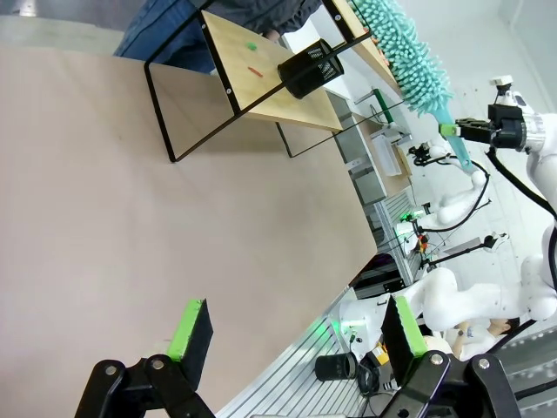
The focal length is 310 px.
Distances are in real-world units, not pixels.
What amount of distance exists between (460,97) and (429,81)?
11.752 feet

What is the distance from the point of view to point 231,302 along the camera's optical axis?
51.2 cm

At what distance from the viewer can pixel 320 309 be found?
72.9 centimetres

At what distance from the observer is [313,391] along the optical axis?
0.852 m

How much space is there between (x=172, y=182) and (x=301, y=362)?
0.647 metres

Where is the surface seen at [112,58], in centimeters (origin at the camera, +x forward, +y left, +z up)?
(45.1, 31.1, 30.1)

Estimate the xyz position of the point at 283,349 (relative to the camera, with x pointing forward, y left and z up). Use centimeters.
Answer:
(57.0, 0.4, -23.8)

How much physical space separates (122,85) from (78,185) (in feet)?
0.707

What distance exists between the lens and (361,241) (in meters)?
1.091

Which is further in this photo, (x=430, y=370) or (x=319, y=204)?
(x=319, y=204)

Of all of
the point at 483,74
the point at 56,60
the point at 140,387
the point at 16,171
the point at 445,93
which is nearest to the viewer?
the point at 140,387

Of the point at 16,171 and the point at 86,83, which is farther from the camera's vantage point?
the point at 86,83

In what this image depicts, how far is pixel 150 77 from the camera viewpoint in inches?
19.93

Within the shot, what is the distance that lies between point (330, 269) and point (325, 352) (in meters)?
0.328

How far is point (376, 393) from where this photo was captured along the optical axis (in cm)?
110.1

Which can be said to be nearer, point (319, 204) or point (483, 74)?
point (319, 204)

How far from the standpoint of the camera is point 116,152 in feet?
1.368

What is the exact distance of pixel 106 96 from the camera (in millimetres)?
427

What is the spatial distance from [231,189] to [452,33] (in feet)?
13.185

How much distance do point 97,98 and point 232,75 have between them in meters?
0.224

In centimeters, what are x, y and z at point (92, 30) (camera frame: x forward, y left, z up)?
(157.8, 133.0, 134.3)

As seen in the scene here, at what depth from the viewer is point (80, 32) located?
149.6cm

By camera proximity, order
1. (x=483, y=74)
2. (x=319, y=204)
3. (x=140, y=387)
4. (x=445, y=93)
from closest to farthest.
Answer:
(x=140, y=387) < (x=445, y=93) < (x=319, y=204) < (x=483, y=74)
